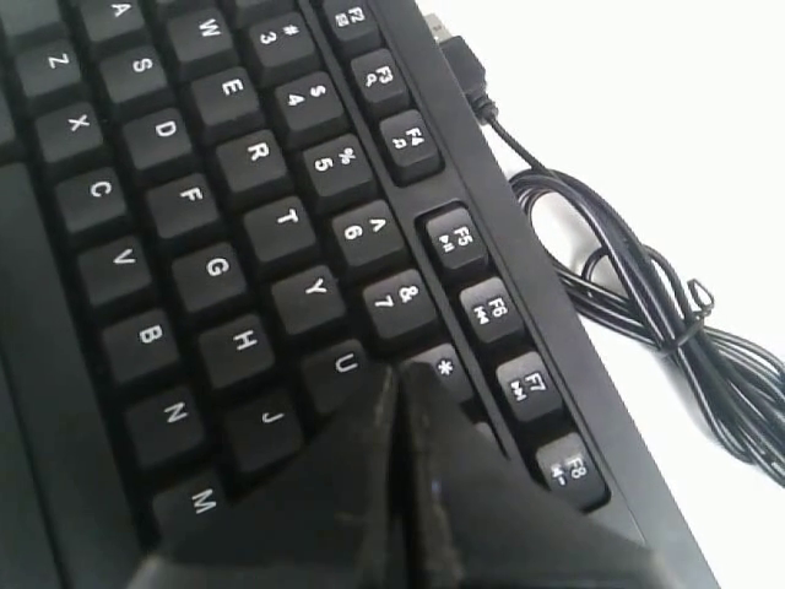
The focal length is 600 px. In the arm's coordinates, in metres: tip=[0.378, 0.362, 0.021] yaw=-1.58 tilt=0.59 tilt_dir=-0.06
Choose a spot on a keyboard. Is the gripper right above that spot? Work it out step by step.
Keyboard: at (258, 203)
Going straight down, the gripper lands at: (396, 437)
Gap right in the picture ~ -0.035 m
Gap up in the picture ~ 0.055 m
Picture right, in the arm's axes = (cos(yaw), sin(yaw)) = (cos(-1.58), sin(-1.58)) = (-0.009, -1.000)
Picture up, in the arm's axes = (-sin(yaw), cos(yaw)) = (1.000, -0.009)
Move = gap right * picture right + gap up * picture up = -0.035 * (-0.009, -1.000) + 0.055 * (1.000, -0.009) = (0.055, 0.035) m
New position = tip + move = (0.378, 0.362) + (0.055, 0.035) = (0.433, 0.397) m
Distance to move = sqrt(0.055**2 + 0.035**2) = 0.065 m
Lined up (within 0.02 m)? 0.065 >= 0.02, so no
